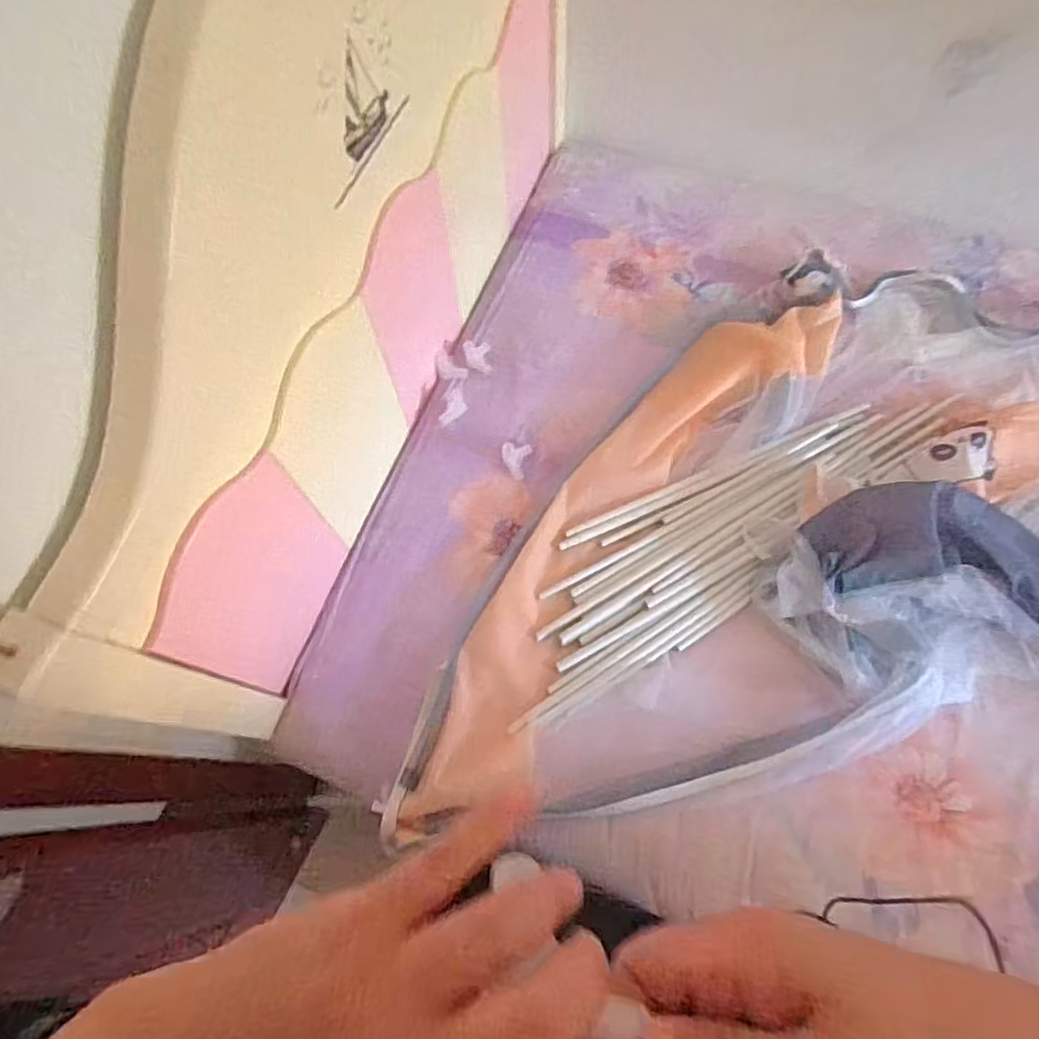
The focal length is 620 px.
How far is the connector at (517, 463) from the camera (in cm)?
105.5
